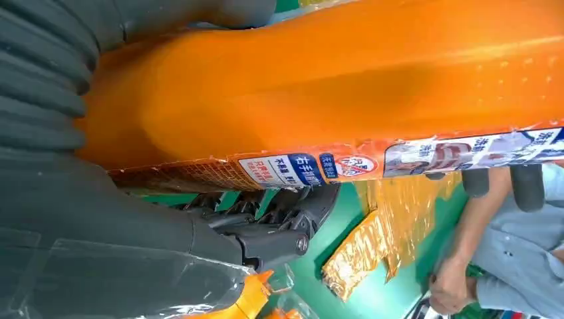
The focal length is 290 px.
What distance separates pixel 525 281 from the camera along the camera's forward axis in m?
0.655

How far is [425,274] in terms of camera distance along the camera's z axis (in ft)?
2.212

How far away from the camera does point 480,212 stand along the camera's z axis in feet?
2.121

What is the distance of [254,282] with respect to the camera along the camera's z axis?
249 mm

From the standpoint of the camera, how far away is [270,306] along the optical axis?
1.130 ft

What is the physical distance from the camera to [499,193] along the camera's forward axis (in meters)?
0.644

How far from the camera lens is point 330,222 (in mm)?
371
